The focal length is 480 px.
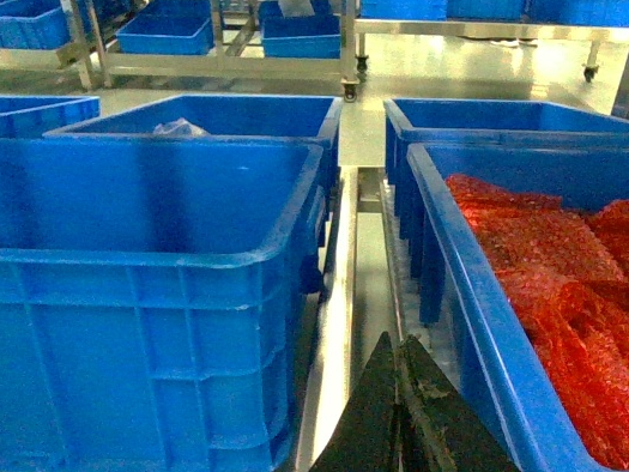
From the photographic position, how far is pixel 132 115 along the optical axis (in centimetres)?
82.9

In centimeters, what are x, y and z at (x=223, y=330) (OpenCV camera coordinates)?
(-5.3, 5.5, 28.5)

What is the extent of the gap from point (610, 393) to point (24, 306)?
1.095 feet

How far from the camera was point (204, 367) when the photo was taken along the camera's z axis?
296mm

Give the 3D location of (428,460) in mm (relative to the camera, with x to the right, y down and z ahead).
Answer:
(19, 37, 77)

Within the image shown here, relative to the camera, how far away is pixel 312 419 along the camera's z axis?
0.40 meters

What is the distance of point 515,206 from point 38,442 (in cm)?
49.7

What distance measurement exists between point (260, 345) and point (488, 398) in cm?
13.6

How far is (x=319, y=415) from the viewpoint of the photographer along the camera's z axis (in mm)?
403

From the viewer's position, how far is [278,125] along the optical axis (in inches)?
40.01

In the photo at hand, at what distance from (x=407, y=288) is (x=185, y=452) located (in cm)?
31.6

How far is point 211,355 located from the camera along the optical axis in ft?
0.96

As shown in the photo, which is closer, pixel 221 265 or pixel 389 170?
pixel 221 265

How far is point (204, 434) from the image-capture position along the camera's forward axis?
1.021 feet

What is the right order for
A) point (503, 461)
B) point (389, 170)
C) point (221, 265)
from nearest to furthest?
point (503, 461), point (221, 265), point (389, 170)

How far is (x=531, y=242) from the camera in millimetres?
473

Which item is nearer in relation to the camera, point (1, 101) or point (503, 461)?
point (503, 461)

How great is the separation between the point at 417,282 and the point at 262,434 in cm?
30.0

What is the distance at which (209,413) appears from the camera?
1.020 ft

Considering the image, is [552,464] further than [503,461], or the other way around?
[552,464]

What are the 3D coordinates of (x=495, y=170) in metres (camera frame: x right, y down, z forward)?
(0.229, -0.083, 0.591)

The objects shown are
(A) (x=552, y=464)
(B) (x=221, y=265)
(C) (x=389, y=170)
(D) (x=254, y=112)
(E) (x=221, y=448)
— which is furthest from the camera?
(D) (x=254, y=112)

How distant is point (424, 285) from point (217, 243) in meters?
0.29
